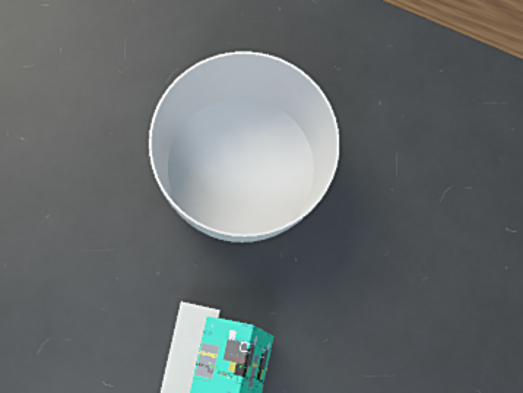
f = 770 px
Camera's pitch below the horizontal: 77°
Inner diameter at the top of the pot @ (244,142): 174 mm
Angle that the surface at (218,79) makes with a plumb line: 7°
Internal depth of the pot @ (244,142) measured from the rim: 92 mm
